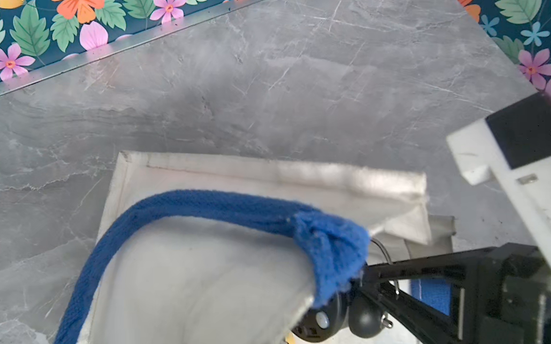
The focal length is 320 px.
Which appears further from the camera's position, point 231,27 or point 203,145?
point 231,27

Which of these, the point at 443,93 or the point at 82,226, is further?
the point at 443,93

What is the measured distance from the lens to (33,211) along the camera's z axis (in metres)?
0.330

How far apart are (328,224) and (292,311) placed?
0.029m

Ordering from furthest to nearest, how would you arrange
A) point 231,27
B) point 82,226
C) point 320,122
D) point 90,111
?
1. point 231,27
2. point 320,122
3. point 90,111
4. point 82,226

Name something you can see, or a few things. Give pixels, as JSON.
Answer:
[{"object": "blue strap", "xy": [179, 204]}, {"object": "alarm clock", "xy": [328, 323]}]

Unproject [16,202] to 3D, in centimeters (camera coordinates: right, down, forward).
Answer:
(-31.3, 3.4, 32.8)

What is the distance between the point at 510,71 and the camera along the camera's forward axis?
0.576 metres

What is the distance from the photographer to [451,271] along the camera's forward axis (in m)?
0.196

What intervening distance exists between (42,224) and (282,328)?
368mm

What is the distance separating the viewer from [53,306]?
0.300 m

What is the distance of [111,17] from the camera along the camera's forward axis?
43.2 centimetres

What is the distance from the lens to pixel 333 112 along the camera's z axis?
480 mm

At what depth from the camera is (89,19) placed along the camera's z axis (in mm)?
415

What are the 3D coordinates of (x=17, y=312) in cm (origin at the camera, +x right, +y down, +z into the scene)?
(-27.9, 14.4, 28.8)

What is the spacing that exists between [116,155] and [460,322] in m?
0.366

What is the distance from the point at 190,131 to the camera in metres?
0.418

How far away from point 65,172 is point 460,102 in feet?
1.815
